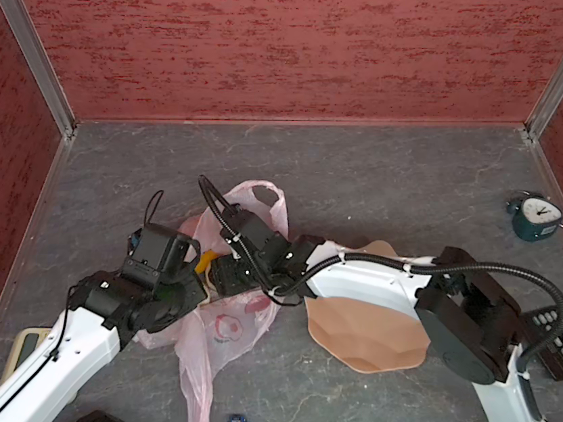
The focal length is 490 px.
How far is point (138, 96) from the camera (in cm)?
121.4
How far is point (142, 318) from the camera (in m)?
0.57
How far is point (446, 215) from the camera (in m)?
1.08
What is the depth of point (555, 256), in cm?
101.5
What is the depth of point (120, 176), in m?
1.13
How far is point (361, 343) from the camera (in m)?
0.88
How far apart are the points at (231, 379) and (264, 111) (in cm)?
65.4
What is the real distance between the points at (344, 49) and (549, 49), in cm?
46.7
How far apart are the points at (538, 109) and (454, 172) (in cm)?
29.6
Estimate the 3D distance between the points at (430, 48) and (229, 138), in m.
0.51
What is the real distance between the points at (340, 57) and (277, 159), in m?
0.28
